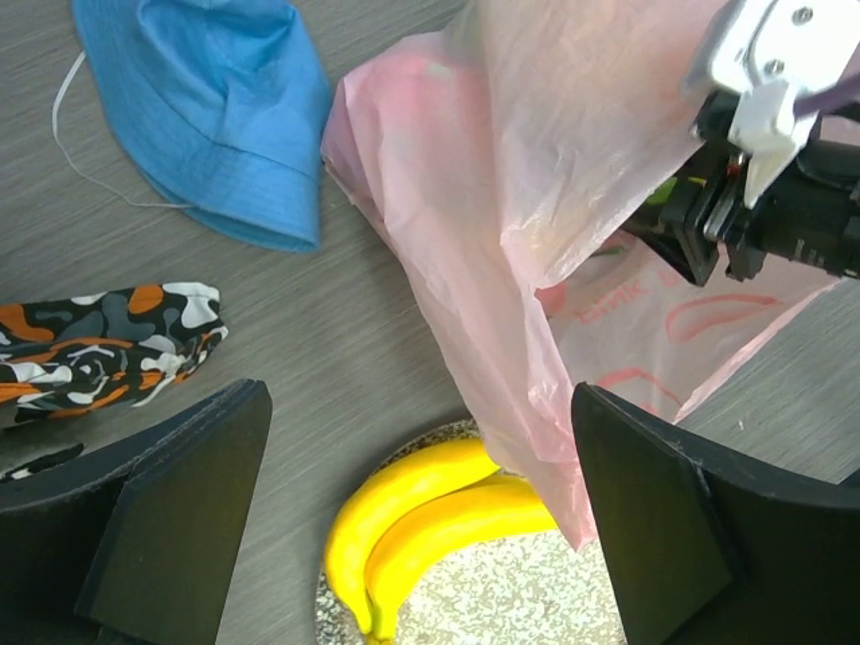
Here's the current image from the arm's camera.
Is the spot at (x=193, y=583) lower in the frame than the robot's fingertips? Yes.
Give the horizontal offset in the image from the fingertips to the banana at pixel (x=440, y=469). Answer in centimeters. My estimate is 1.0 centimeters to the right.
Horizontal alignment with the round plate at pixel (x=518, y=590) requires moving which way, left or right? My answer: right.
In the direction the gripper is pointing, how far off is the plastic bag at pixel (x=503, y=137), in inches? About 6.5 inches.
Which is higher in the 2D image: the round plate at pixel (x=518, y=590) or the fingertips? In the 2D image, the fingertips appear higher than the round plate at pixel (x=518, y=590).
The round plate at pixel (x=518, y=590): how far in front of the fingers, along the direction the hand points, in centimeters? 2.3 centimeters.
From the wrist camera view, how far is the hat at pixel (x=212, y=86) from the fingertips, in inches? roughly 13.7 inches
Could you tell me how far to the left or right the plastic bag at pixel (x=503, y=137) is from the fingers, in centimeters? Approximately 4.2 centimeters to the right.
